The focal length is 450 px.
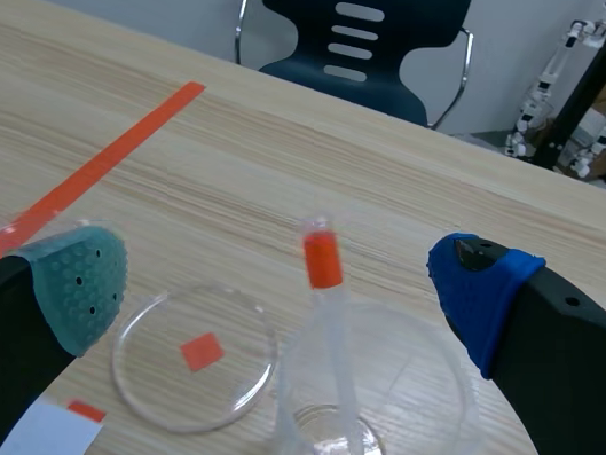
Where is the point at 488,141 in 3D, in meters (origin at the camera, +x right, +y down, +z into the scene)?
(0.743, -0.344, 1.765)

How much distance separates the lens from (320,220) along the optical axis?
1.172ft

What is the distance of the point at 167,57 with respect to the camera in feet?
1.641

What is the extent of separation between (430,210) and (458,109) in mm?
1383

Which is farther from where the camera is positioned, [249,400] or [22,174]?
[22,174]

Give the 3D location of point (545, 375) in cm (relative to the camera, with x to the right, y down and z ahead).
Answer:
(4.6, 2.8, 8.1)

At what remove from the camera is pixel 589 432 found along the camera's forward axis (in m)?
0.071

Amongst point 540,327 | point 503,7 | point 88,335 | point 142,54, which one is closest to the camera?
point 540,327

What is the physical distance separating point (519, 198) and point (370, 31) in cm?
77.2

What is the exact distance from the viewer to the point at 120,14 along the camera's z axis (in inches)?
42.72

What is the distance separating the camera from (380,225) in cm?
37.0

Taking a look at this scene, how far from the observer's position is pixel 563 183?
455 millimetres

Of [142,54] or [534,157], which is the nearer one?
[142,54]

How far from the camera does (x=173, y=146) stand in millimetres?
398

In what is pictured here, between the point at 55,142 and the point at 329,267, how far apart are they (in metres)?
0.312

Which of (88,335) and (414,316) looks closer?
(88,335)

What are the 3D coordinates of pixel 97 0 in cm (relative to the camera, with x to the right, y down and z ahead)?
(-47.3, -52.4, 105.3)

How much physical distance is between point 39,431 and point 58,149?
23.1cm

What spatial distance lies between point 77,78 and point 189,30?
77.6cm

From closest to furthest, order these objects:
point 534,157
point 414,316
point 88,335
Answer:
point 88,335
point 414,316
point 534,157

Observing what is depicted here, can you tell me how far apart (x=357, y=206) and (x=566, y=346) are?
308mm

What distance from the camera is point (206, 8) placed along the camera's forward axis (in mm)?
1100

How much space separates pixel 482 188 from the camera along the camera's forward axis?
1.400ft
